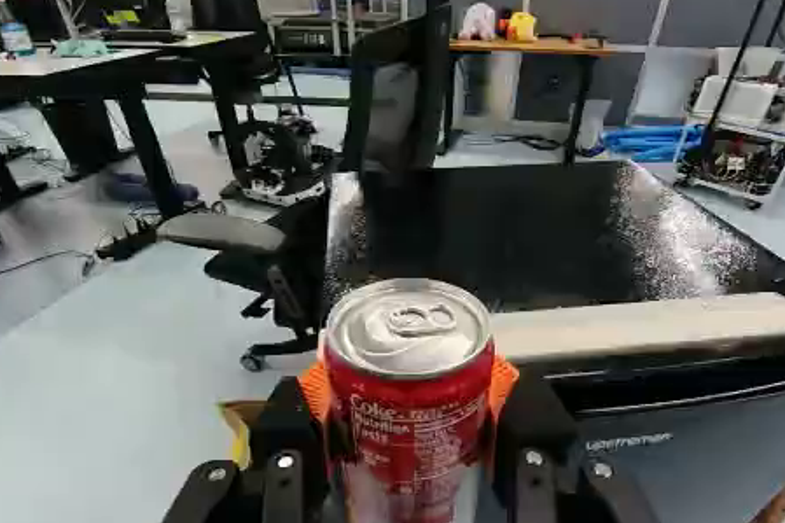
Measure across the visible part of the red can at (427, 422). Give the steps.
True span ≈ 4.7 cm
Edge pixels: (343, 422), (483, 422)
Span in the image = 483 - 343 = 140 px
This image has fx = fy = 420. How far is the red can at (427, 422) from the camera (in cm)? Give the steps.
Distance = focal length · true span / span in the image = 420 · 4.7 / 140 = 14.1 cm
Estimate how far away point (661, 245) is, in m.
0.451
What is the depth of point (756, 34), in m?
2.463
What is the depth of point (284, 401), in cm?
14.2
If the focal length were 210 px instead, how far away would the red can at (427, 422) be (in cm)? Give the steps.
Distance = focal length · true span / span in the image = 210 · 4.7 / 140 = 7.0 cm
